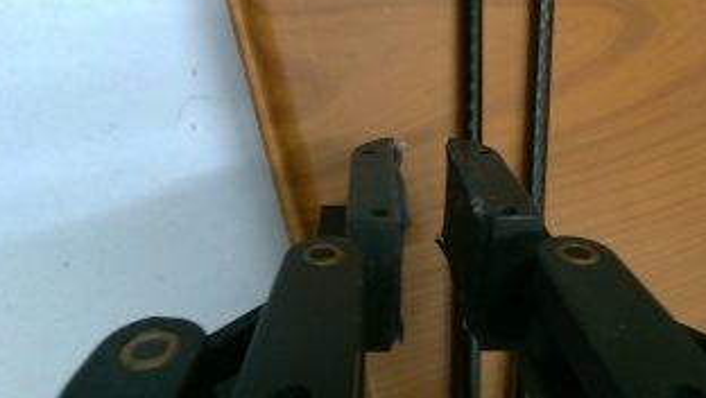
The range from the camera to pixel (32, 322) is 10.7 centimeters.
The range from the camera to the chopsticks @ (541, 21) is 12.4 centimeters.
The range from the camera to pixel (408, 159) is 11.5 centimeters.
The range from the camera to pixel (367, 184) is 8.3 centimeters.
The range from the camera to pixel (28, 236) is 10.8 centimeters.
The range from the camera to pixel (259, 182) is 11.9 centimeters.
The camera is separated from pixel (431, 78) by 11.7 centimeters.
